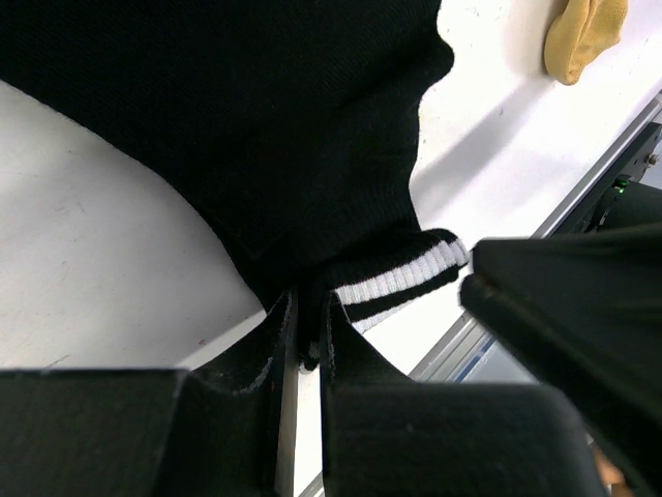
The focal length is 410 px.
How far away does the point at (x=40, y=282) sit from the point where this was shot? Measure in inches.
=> about 3.8 inches
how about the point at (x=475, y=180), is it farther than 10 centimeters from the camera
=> yes
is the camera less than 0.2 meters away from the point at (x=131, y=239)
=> yes
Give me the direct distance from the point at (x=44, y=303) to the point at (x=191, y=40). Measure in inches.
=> about 2.8 inches
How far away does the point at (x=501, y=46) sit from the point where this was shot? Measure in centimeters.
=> about 17.7 centimeters
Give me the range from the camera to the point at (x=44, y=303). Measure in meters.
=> about 0.098 meters
